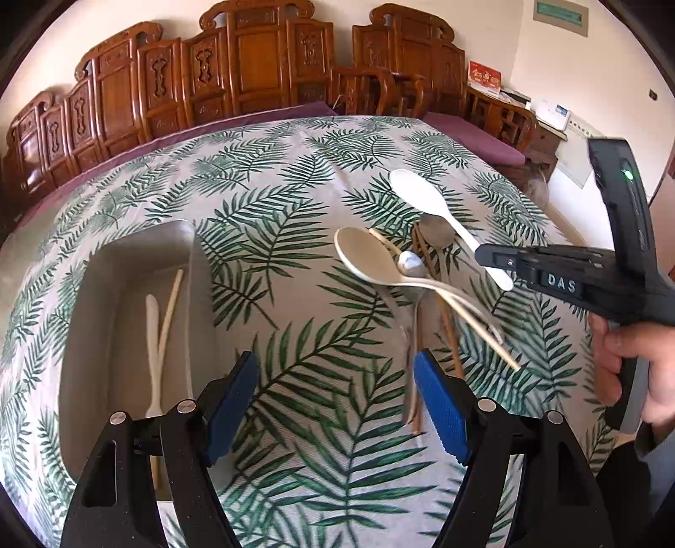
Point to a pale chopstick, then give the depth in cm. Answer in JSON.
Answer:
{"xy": [171, 312], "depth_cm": 18.7}

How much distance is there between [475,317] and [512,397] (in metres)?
0.078

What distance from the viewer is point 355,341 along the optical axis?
0.188 meters

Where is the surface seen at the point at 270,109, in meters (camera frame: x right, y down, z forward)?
(-0.296, -0.791, 0.934)

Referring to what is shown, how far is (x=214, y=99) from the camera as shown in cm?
81.9

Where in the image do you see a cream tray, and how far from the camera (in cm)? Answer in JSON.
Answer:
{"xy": [126, 261], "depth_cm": 18.4}

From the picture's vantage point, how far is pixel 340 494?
12.1 cm

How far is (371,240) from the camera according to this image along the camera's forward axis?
22.1 cm

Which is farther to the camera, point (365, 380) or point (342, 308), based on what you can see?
point (342, 308)

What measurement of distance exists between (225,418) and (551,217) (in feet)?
6.378

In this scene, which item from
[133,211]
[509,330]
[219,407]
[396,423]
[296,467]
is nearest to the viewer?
[219,407]

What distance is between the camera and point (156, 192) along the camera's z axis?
309mm

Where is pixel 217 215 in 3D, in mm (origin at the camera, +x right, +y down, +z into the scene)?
(-139, -84, 273)

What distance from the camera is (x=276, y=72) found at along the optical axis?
2.713 ft

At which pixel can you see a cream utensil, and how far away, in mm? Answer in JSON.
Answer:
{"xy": [153, 349], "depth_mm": 166}

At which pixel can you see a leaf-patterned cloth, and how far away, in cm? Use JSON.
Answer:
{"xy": [295, 177], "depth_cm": 32.7}

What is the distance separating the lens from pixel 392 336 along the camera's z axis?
19.2cm

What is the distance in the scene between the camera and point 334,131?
1.500 ft

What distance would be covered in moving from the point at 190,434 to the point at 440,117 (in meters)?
1.368

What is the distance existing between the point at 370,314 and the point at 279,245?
11.1 cm

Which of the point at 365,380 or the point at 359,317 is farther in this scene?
the point at 359,317
